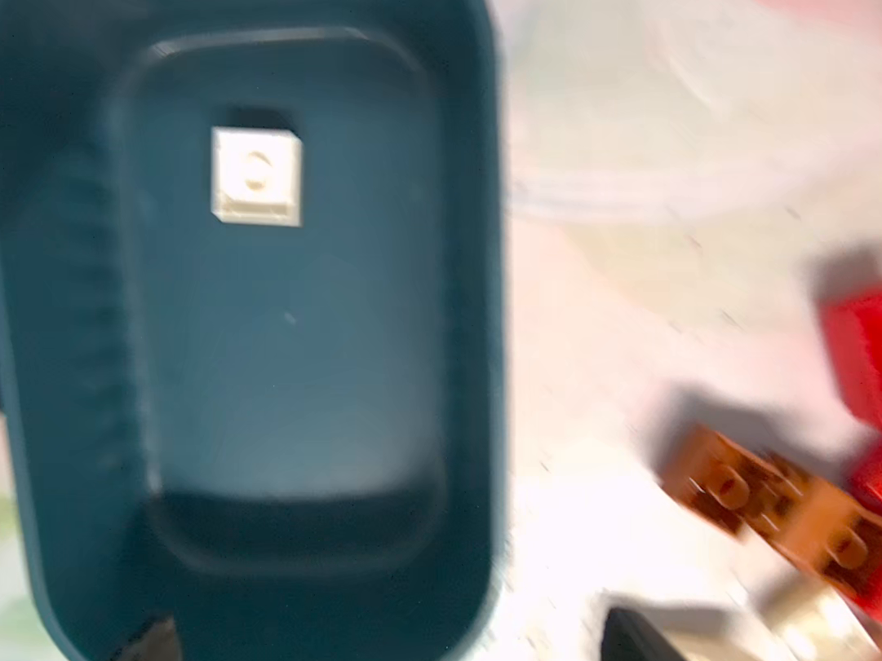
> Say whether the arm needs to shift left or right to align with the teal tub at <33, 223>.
left
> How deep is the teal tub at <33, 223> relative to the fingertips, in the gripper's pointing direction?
approx. 4.6 in
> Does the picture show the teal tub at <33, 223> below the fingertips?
no
